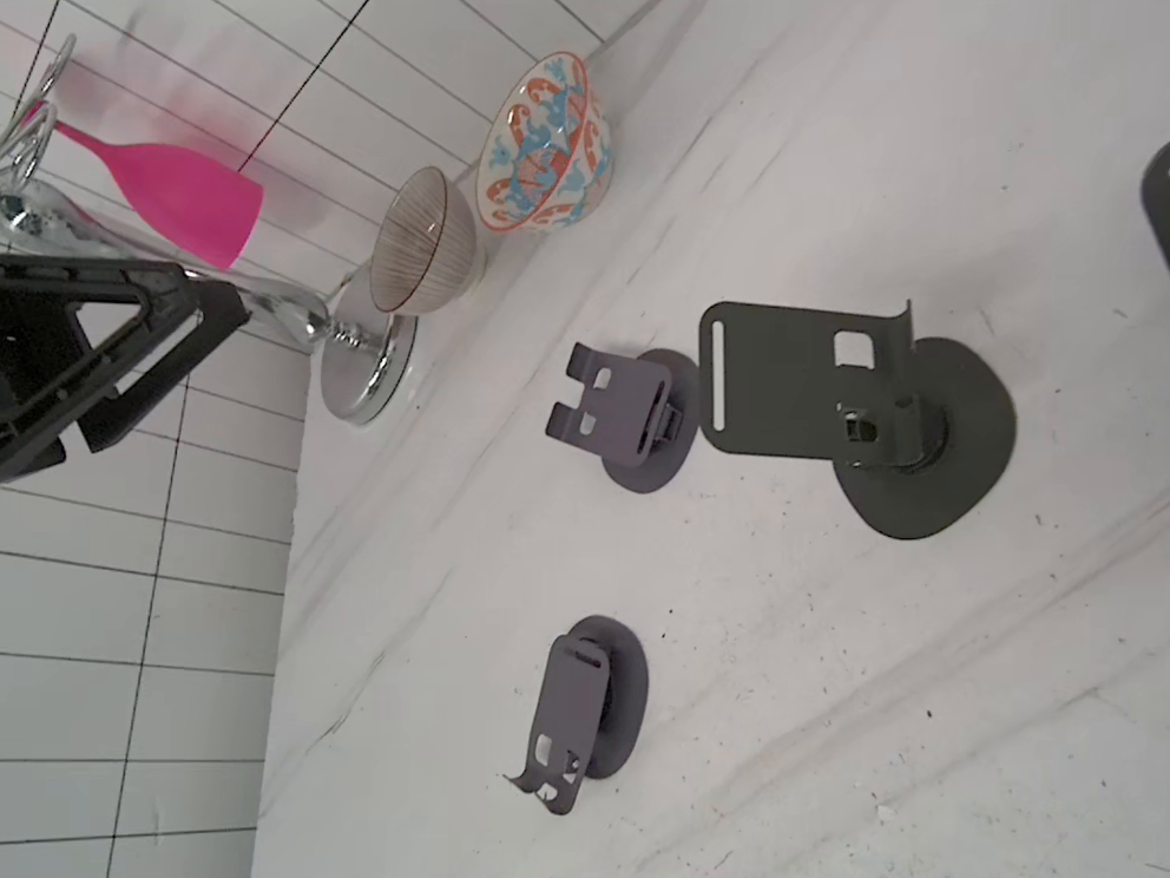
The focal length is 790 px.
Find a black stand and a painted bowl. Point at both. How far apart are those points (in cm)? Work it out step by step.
Black stand: at (834, 388), depth ≈ 29.8 cm
Painted bowl: at (551, 98), depth ≈ 56.6 cm
Difference in the image plane ≈ 26.9 cm
Depth difference = 56.6 - 29.8 = 26.8 cm
Straight-line distance = √(difference in the image plane² + depth difference²) = √(26.9² + 26.8²) = 38.0 cm
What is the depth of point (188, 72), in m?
0.661
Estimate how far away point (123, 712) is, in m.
0.733
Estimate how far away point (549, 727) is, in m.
0.452
